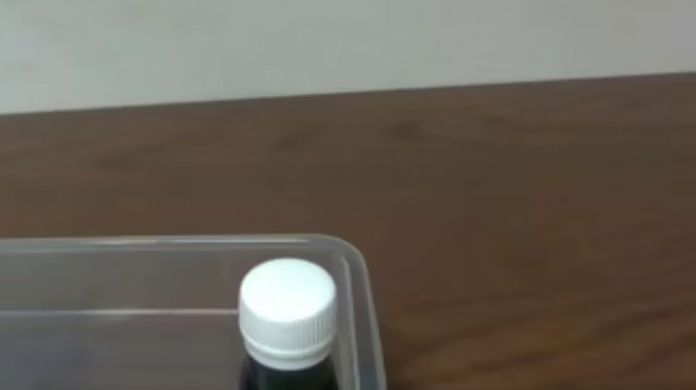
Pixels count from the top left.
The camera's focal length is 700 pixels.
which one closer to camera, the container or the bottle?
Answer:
The bottle
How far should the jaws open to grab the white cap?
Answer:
~26 millimetres
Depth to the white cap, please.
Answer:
~199 millimetres
